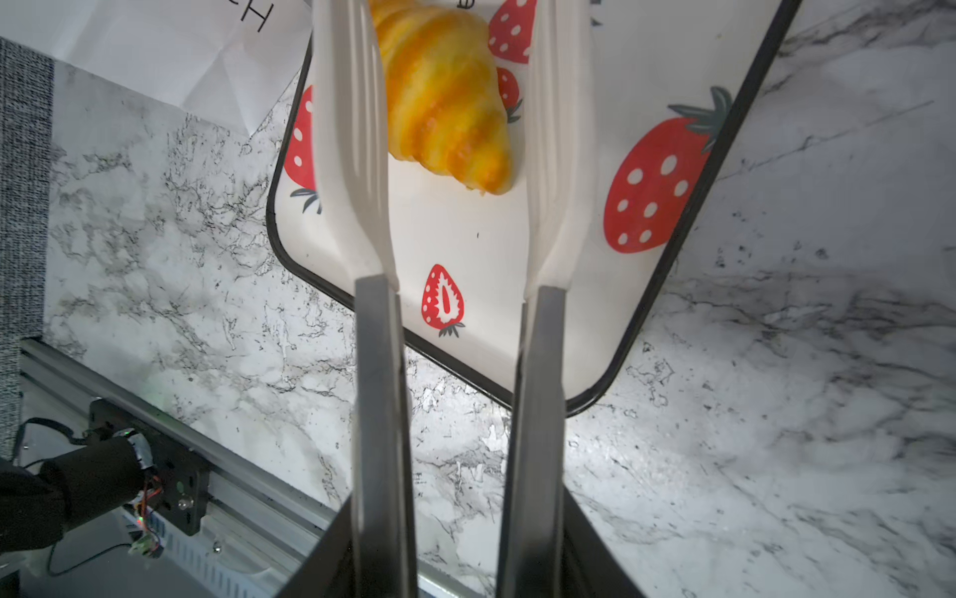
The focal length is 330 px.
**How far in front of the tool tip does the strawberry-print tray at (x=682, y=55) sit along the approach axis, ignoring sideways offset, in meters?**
Looks like 0.138 meters.

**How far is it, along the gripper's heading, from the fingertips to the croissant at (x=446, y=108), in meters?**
0.135 meters or so.

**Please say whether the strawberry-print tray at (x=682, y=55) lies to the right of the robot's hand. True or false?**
true

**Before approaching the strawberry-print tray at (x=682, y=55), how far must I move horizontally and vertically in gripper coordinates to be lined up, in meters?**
It's 0.103 meters to the right and 0.111 meters up in the gripper's frame.

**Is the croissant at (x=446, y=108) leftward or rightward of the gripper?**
Confirmed: left.

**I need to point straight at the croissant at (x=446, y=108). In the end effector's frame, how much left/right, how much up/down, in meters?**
To line the gripper up with the croissant at (x=446, y=108) in its own frame, it should move 0.016 meters to the left and 0.089 meters up.

